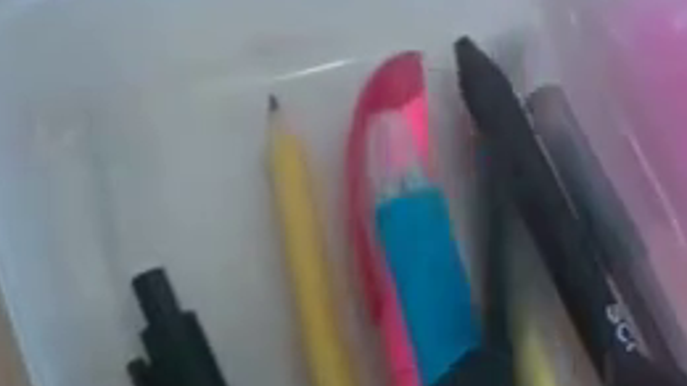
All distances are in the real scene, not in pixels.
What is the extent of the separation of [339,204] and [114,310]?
0.044m

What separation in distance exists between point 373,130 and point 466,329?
0.042 m

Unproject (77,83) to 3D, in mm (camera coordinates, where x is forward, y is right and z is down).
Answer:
(160, -46, -19)

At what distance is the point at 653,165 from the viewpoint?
0.175 metres

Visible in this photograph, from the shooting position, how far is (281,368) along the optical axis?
0.509 feet

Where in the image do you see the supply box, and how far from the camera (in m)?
(51,72), 0.154 m

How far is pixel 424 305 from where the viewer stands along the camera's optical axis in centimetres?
15.0

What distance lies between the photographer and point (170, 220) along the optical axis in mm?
163

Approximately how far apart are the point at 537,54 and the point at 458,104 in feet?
0.073

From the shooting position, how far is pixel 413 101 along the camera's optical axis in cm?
16.8

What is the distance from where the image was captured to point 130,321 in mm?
157

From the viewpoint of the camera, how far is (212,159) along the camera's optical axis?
16.7 cm

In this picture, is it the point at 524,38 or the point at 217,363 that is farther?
the point at 524,38

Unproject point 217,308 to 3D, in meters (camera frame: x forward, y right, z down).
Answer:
(0.159, -0.022, 0.021)

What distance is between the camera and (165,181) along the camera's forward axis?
0.541ft

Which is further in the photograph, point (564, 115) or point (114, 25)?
point (564, 115)
